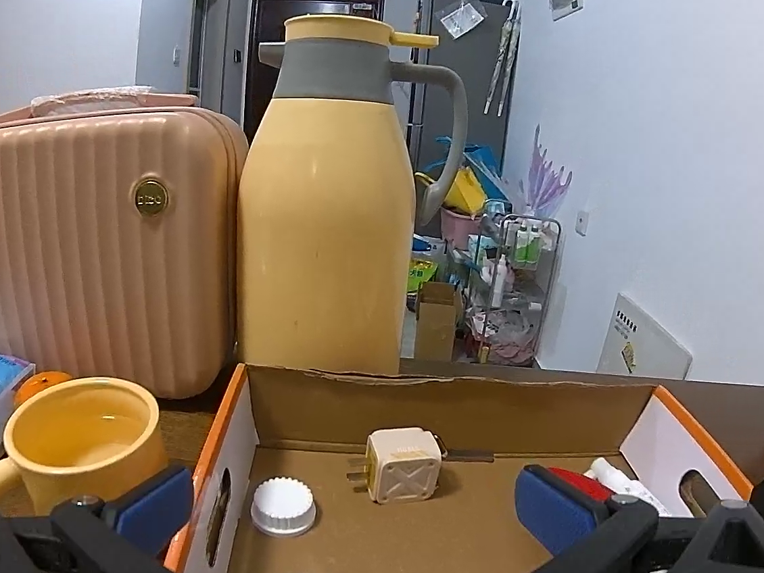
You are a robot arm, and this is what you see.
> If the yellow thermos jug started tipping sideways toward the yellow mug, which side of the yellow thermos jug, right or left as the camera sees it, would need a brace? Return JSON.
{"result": "left"}
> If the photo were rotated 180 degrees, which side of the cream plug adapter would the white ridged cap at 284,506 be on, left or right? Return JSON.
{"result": "right"}
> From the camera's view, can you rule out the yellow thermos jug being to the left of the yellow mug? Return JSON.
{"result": "yes"}
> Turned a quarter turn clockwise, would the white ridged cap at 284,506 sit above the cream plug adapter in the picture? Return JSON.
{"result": "yes"}
